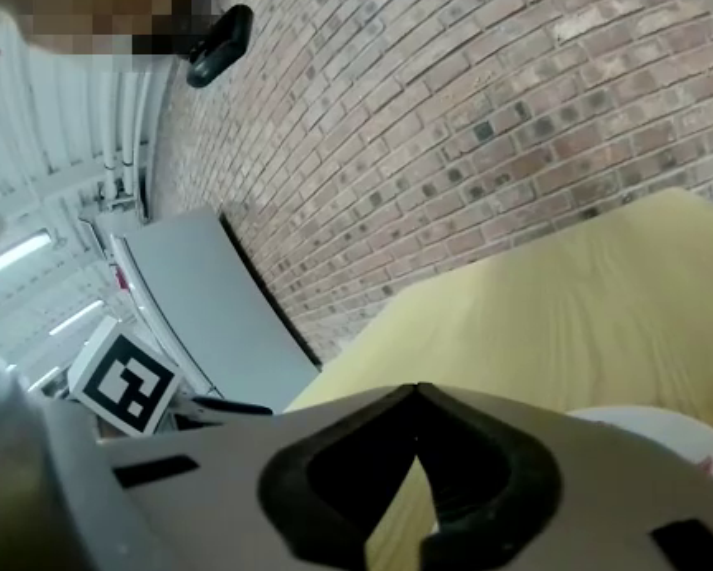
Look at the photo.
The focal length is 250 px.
Prompt: ok so the point at (603, 144) and the point at (580, 405), which one is further away from the camera in this shot
Response: point at (603, 144)

Prompt: ok so the point at (259, 382) and the point at (416, 73), which one is further away from the camera in this shot
Response: point at (259, 382)

Prompt: ok so the point at (557, 254) and the point at (375, 340), which one is further away from the camera in this shot
Response: point at (375, 340)

Prompt: How far back from the lens is the point at (225, 248) (centimeters)? Digits only.
Response: 136.1

